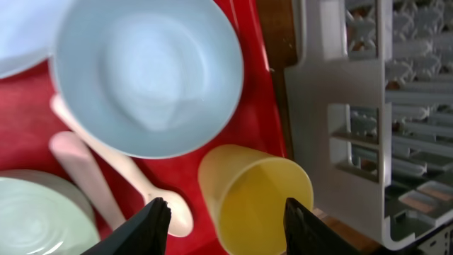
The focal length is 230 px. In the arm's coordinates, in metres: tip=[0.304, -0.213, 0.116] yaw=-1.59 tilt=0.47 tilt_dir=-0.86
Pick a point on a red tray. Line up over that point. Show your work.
Red tray: pixel (30, 124)
Going straight down, the gripper lands at: (178, 145)
Offset right in the picture ≈ -0.109 m
Offset up in the picture ≈ 0.023 m
Picture right, in the arm's axes = (cos(yaw), sin(yaw)) = (cos(-1.59), sin(-1.59)) = (-0.019, -1.000)
Picture up, in the arm's axes = (-sin(yaw), cos(yaw)) = (1.000, -0.019)
Move = offset right · picture right + offset up · picture up = -0.109 · (-0.019, -1.000) + 0.023 · (1.000, -0.019) = (0.025, 0.109) m
Goal = tip + move = (0.304, -0.213) + (0.025, 0.109) = (0.329, -0.104) m
Distance to move = √(0.025² + 0.109²) = 0.112 m
Already lined up (within 0.02 m)? 0.112 ≥ 0.02, so no
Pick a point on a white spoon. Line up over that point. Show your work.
White spoon: pixel (69, 151)
Going straight down, the gripper lands at: (178, 145)
Offset right in the picture ≈ -0.085 m
Offset up in the picture ≈ 0.001 m
Picture right, in the arm's axes = (cos(yaw), sin(yaw)) = (cos(-1.59), sin(-1.59)) = (-0.019, -1.000)
Picture up, in the arm's axes = (-sin(yaw), cos(yaw)) = (1.000, -0.019)
Move = offset right · picture right + offset up · picture up = -0.085 · (-0.019, -1.000) + 0.001 · (1.000, -0.019) = (0.003, 0.085) m
Goal = tip + move = (0.304, -0.213) + (0.003, 0.085) = (0.307, -0.128) m
Distance to move = √(0.003² + 0.085²) = 0.085 m
Already lined up (within 0.02 m)? 0.085 ≥ 0.02, so no
